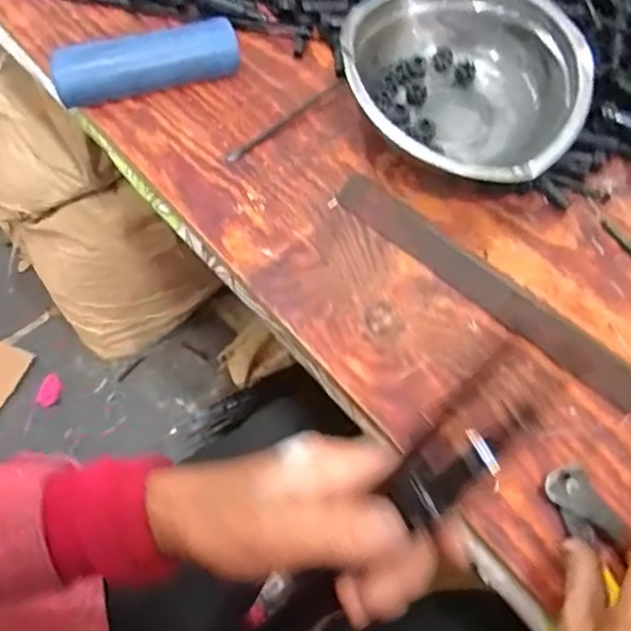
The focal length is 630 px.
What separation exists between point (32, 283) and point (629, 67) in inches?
46.16

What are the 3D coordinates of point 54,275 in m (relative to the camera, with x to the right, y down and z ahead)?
(-0.484, -0.073, 1.150)

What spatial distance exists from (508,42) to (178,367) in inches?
35.50

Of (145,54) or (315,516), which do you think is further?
(145,54)

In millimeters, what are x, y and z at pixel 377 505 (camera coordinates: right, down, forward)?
(27, 84, 276)

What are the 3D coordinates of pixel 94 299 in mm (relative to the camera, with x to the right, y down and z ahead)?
(-414, -30, 1162)

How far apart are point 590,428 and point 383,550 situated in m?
0.222

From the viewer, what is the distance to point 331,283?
47.6 centimetres

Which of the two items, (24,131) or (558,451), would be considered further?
(24,131)

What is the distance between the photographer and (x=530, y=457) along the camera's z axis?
0.420 m

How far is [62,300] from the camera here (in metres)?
1.193

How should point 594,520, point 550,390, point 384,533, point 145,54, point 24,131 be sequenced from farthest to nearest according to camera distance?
point 24,131
point 145,54
point 550,390
point 594,520
point 384,533

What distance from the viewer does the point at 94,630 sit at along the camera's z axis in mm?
478

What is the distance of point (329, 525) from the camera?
0.275 m

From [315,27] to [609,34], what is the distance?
266 millimetres

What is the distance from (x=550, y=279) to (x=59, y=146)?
0.705 m

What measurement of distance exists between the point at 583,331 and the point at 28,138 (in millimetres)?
791

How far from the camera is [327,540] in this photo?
0.275 m

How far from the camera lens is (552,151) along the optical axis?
470 millimetres

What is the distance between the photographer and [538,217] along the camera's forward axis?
1.668 feet

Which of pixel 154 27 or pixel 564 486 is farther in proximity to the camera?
pixel 154 27

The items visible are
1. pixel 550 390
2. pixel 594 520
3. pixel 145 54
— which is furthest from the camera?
pixel 145 54

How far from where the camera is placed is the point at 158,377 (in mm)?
1247
